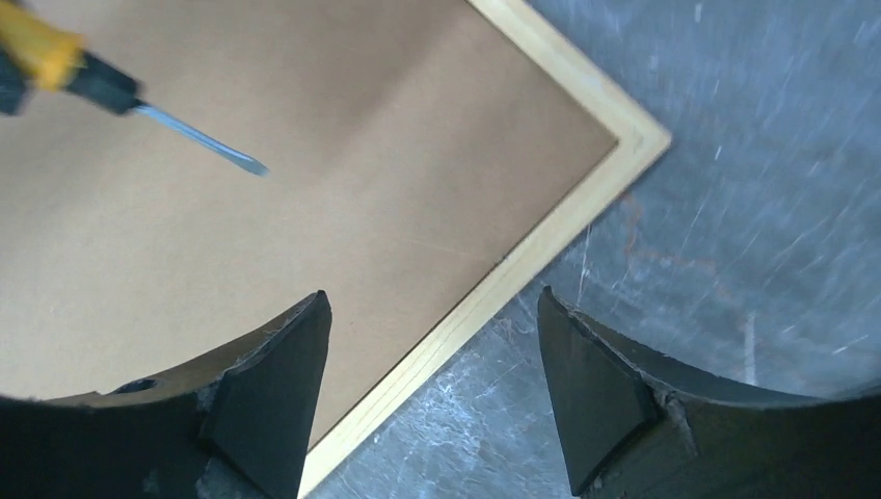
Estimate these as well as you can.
The screwdriver lies to the gripper's left.
The separation between the fingertips and the board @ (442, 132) measures 10.0cm.
The screwdriver appears at a camera distance of 12.0cm.
